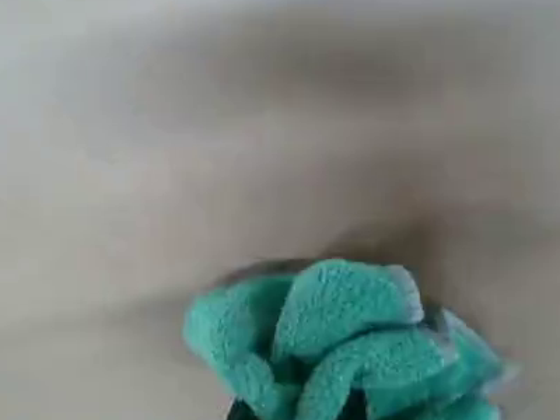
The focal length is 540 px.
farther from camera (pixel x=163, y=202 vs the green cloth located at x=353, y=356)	pixel x=163, y=202
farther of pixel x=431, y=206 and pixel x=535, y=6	pixel x=431, y=206
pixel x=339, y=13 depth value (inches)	5.9
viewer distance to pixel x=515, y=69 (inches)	5.8
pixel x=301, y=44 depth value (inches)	6.1
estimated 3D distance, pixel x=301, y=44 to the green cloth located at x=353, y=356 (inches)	3.4
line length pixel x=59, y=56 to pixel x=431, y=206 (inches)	4.7
